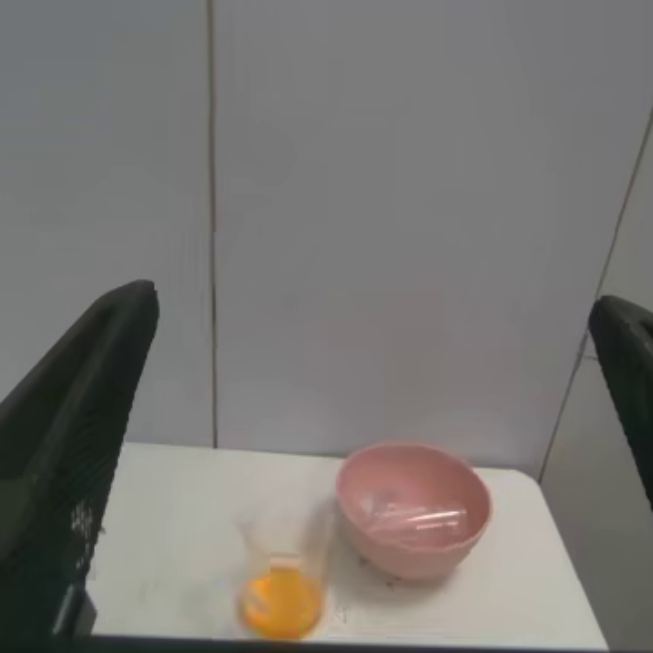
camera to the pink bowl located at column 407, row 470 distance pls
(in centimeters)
63.0 cm.
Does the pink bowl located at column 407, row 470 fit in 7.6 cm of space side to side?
No.
